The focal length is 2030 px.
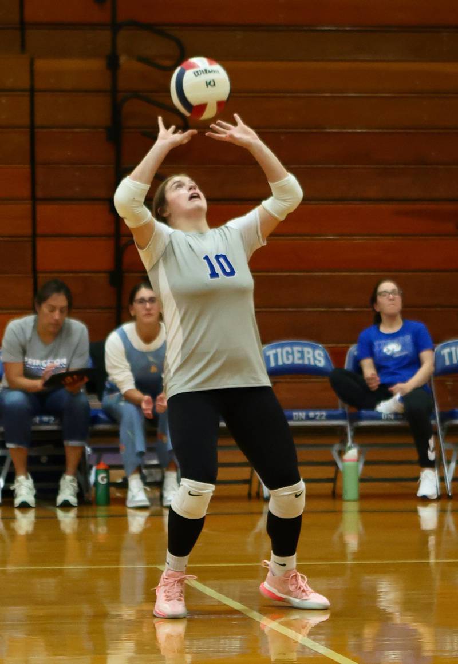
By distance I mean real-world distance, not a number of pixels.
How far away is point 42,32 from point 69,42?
0.90ft

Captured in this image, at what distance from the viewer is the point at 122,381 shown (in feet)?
44.4

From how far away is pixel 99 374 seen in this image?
14.8m

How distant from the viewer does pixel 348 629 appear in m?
6.55

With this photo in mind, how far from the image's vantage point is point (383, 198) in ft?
64.7

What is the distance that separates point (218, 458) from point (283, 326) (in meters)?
2.99

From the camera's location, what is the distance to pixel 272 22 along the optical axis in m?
19.3

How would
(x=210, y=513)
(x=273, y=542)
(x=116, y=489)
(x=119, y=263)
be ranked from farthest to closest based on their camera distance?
(x=119, y=263) > (x=116, y=489) > (x=210, y=513) > (x=273, y=542)

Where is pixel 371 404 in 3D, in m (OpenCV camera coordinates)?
(1.01, 0.51, 14.39)

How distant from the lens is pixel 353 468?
13.6 metres

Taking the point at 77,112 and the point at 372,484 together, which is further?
the point at 77,112

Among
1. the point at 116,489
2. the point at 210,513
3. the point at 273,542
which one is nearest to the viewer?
the point at 273,542

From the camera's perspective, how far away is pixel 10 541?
10422 mm

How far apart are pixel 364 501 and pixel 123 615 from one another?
6.67 meters

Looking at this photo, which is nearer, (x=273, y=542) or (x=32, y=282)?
(x=273, y=542)

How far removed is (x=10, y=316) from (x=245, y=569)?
10.3 meters

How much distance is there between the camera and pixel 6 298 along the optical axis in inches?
746

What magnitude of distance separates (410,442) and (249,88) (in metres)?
4.15

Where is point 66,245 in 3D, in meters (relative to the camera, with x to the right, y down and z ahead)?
(-1.53, -0.82, 19.08)

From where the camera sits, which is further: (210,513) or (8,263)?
(8,263)

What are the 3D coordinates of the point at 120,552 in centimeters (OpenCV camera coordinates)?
(-52, 107, 980)

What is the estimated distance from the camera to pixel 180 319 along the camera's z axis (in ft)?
24.1

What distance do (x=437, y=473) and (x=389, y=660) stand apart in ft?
26.6
